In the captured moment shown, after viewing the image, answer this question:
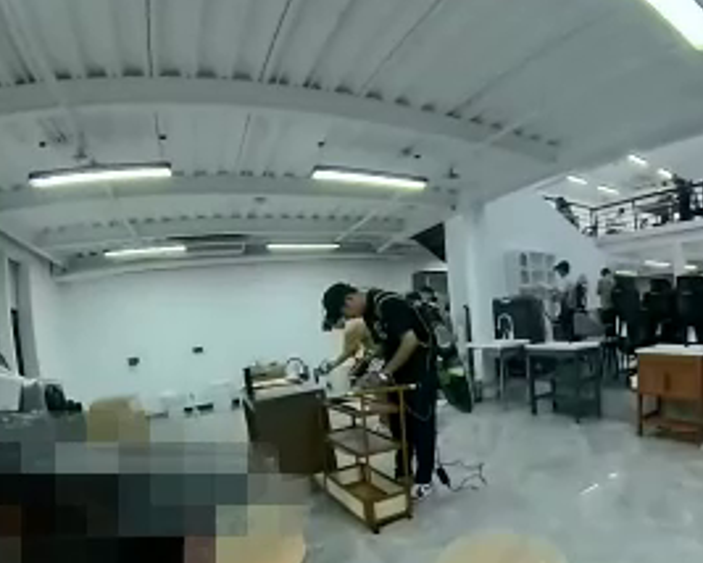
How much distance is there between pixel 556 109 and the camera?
2.99 meters

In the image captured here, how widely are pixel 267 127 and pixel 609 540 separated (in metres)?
3.79

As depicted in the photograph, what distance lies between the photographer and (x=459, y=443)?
3.12 meters

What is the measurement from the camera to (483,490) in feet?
6.96

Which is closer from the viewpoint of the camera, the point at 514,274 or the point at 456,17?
the point at 456,17

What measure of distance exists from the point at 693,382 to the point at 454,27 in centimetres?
281.3

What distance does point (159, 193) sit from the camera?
14.119 ft

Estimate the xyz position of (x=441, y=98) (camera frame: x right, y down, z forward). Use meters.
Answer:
(0.600, -1.424, 3.034)

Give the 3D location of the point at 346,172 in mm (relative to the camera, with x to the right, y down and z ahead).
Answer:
(-70, -974, 3765)

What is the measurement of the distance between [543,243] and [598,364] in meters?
1.99

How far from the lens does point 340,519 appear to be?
2123 mm

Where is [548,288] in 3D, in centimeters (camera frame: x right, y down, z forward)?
(244.1, 0.6, 465.4)

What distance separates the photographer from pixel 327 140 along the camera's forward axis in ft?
12.53

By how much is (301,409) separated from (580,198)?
171.00 inches

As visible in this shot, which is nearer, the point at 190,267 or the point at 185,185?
the point at 185,185

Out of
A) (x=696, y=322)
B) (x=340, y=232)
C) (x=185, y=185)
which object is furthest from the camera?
(x=340, y=232)

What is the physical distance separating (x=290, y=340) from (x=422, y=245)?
86.50 inches

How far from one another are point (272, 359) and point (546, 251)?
388.2 centimetres

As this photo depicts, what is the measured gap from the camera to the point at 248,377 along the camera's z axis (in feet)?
8.89

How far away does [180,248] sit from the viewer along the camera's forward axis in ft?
18.96

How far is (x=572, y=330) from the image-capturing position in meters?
3.85

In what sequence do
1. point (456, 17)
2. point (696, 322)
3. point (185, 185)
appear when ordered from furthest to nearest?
1. point (185, 185)
2. point (696, 322)
3. point (456, 17)

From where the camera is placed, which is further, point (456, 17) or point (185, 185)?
point (185, 185)
